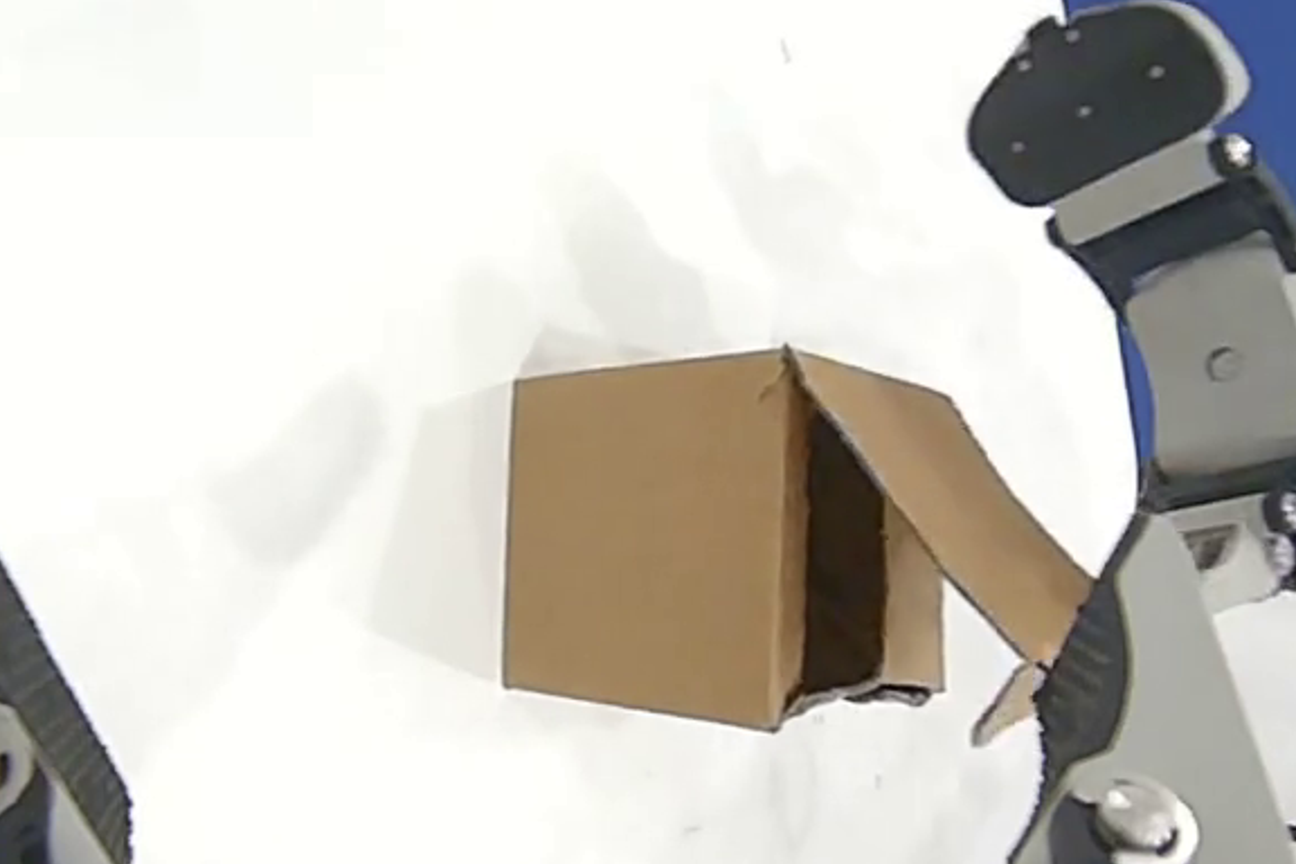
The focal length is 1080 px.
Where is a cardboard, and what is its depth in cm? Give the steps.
Pixel: (736, 538)
Endpoints: (793, 715), (802, 355)
Apparent size = √((802 - 793)² + (715 - 355)²) = 360 px
Actual size ≈ 7.9 cm
Distance from the camera = focal length × actual size / apparent size = 1080 × 7.9 / 360 = 23.7 cm
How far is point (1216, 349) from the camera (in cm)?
26.1
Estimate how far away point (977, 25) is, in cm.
48.5
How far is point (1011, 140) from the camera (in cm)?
26.7
